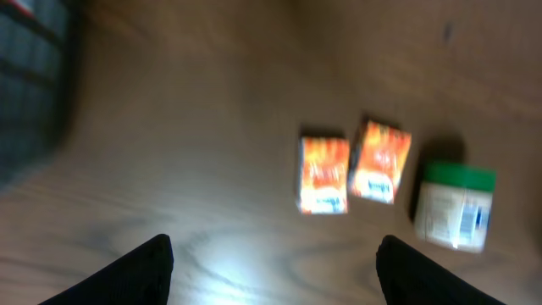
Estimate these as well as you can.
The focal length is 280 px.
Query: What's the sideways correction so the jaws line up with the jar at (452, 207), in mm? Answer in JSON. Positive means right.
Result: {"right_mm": 182}
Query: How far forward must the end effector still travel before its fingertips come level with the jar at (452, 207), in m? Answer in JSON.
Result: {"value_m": 0.152}
